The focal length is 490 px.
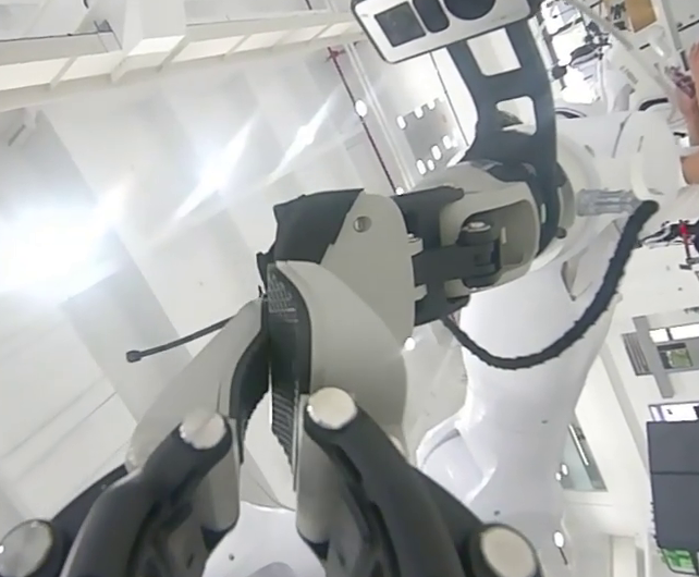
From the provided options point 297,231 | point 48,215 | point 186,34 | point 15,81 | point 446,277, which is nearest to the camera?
point 297,231

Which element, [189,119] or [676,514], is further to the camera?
[189,119]

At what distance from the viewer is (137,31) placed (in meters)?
4.583

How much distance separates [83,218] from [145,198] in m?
0.736

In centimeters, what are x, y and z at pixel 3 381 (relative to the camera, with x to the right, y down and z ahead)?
(-324.4, 87.4, 402.7)

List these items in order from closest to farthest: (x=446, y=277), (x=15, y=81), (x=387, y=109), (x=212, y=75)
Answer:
(x=446, y=277) → (x=15, y=81) → (x=212, y=75) → (x=387, y=109)

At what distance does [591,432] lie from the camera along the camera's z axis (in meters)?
6.874

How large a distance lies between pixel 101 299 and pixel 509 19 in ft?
17.804

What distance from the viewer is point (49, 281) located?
4448mm

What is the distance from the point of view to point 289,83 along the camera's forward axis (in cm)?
678.1

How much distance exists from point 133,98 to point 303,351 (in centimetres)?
608.1

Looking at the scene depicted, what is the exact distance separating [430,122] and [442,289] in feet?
24.747

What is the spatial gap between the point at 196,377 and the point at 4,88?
5.307 m

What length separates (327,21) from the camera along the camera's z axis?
6.846 meters

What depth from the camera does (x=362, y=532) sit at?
7.8 centimetres

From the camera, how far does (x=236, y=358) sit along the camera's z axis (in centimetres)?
10.0

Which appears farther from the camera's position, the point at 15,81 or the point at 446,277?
the point at 15,81

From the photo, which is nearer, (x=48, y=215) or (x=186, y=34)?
(x=48, y=215)

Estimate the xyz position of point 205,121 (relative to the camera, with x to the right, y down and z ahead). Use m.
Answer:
(-1.841, -2.082, 5.811)

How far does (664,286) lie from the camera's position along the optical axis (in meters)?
6.130

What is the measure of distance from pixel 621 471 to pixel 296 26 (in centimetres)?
702.1

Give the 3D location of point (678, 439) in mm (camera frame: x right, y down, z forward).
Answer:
(2673, 1266, 4583)

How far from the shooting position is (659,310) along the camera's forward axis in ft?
20.679
